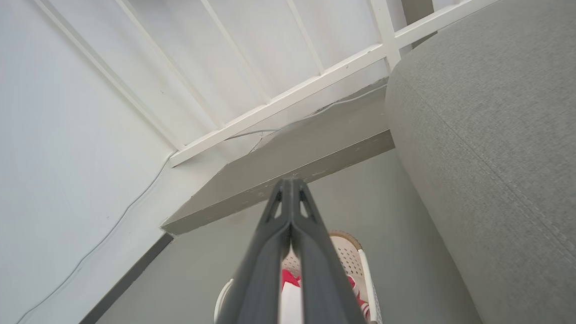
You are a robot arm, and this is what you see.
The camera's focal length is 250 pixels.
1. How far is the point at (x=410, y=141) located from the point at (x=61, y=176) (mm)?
Roughly 970 millimeters in a straight line.
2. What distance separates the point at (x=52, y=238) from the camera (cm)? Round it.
Depth: 74 centimeters.
